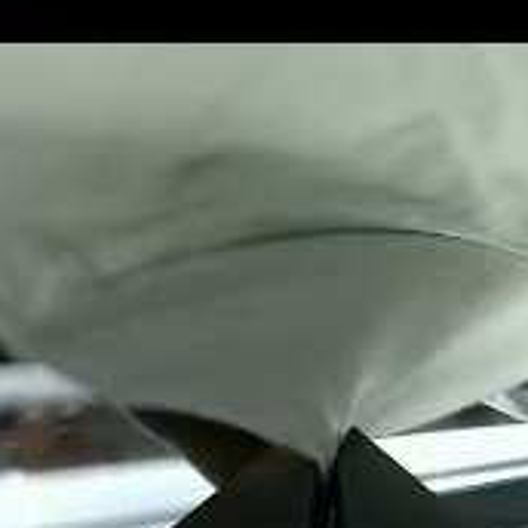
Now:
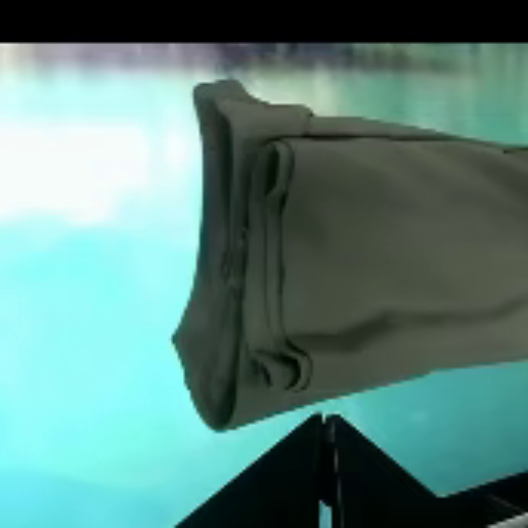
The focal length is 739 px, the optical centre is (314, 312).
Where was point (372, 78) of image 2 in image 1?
out of view
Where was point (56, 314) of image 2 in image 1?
out of view
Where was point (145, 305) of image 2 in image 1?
out of view
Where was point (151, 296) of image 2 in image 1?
out of view
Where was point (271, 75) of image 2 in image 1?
out of view
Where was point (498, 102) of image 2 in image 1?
out of view
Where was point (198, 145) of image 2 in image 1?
out of view
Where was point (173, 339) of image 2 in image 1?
out of view
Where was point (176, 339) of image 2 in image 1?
out of view
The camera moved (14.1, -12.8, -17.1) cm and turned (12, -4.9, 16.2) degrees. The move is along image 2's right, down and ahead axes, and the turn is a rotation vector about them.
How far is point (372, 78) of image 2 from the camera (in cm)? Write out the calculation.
Match in image 1: out of view, so can't triangulate
Depth ≈ 48.6 cm
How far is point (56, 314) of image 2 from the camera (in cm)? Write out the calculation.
Match in image 1: out of view, so can't triangulate
Depth ≈ 40.9 cm
